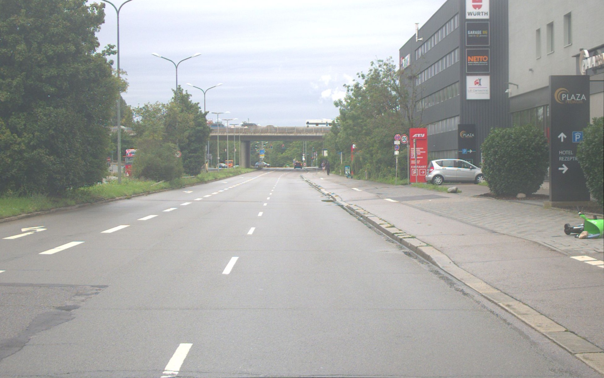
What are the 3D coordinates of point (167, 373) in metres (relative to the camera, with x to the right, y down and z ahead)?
(-0.97, 1.37, 7.89)

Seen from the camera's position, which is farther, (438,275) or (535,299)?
(438,275)

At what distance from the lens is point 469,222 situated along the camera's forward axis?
2478 centimetres

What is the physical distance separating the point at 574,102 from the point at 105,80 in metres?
15.4

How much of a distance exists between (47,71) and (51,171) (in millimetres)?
3063

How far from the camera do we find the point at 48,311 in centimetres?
1117

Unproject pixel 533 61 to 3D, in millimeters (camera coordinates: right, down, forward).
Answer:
(12427, -6532, 57295)

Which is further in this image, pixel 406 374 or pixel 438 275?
pixel 438 275

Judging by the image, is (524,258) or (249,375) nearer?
(249,375)

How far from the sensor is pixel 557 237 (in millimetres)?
18885

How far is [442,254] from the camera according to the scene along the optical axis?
56.5 feet

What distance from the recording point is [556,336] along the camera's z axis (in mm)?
9469

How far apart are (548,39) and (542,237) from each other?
37.1 metres

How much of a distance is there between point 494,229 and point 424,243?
3197mm

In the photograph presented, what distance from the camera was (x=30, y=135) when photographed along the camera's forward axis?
33.4m

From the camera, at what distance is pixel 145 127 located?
75.1 metres

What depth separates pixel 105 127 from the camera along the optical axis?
40429mm

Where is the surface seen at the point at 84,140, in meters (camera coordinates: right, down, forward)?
(-7.11, -1.45, 35.55)

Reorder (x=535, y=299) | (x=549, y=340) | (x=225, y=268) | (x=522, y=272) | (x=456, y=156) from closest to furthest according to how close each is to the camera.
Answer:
1. (x=549, y=340)
2. (x=535, y=299)
3. (x=522, y=272)
4. (x=225, y=268)
5. (x=456, y=156)

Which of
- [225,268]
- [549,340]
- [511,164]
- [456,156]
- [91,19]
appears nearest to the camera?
[549,340]

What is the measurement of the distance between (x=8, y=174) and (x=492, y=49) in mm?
41737

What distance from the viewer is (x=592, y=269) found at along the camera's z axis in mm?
14188

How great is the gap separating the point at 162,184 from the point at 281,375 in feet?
173
